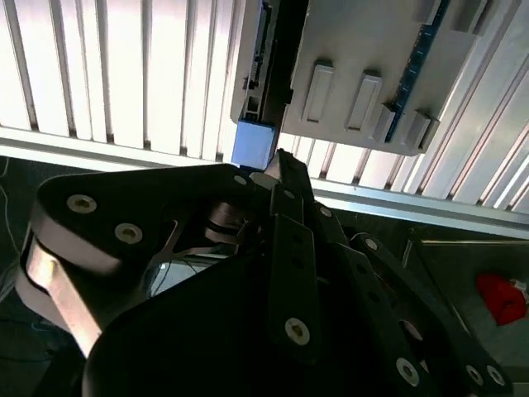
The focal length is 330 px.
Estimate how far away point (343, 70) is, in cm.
30.2
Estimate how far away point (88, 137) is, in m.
0.352
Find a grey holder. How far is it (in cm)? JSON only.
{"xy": [364, 42], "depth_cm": 29.0}
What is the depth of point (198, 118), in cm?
34.0
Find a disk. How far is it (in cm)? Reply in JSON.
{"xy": [252, 145], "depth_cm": 18.5}
